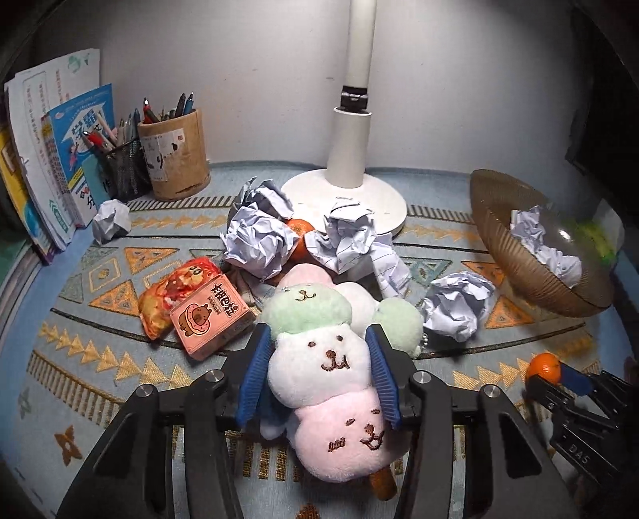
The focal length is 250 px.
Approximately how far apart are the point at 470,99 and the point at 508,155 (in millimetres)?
135

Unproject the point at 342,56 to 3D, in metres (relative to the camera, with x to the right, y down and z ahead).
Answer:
(0.034, -0.284, 0.240)

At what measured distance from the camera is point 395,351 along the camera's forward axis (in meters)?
0.096

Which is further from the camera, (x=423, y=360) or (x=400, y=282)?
(x=400, y=282)

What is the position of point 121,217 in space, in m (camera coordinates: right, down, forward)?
(-0.246, -0.062, 0.232)

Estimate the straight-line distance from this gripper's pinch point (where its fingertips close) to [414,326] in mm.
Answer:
73

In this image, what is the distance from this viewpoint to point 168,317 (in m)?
0.162

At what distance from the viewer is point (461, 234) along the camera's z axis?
28.3 centimetres

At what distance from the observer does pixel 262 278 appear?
7.68 inches

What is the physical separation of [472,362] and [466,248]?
0.506ft

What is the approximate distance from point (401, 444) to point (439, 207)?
33.0 cm

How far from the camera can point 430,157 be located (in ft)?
1.122

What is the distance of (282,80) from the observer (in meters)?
0.268

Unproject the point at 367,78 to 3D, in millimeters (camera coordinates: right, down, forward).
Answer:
(57, -212, 213)

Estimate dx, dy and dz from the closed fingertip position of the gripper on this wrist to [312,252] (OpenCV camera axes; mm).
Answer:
(-4, -47, 75)

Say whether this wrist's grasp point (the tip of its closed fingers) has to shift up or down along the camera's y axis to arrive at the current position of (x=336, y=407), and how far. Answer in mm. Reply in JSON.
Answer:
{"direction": "down", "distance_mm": 21}

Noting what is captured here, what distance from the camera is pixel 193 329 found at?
0.499 feet

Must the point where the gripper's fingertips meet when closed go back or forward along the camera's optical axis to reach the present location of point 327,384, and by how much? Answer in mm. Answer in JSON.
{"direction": "back", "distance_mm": 38}

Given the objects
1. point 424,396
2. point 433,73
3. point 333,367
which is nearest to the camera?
point 424,396

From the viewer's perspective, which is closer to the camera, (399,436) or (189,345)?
(399,436)

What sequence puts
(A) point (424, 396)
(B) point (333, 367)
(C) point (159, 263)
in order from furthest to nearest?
(C) point (159, 263) > (B) point (333, 367) > (A) point (424, 396)

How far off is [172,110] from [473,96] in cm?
44.8

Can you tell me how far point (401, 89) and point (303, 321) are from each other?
34.3 cm

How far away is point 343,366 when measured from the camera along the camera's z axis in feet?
0.319

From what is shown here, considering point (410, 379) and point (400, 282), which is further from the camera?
point (400, 282)

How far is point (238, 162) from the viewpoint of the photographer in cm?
35.9

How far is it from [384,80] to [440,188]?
19.7cm
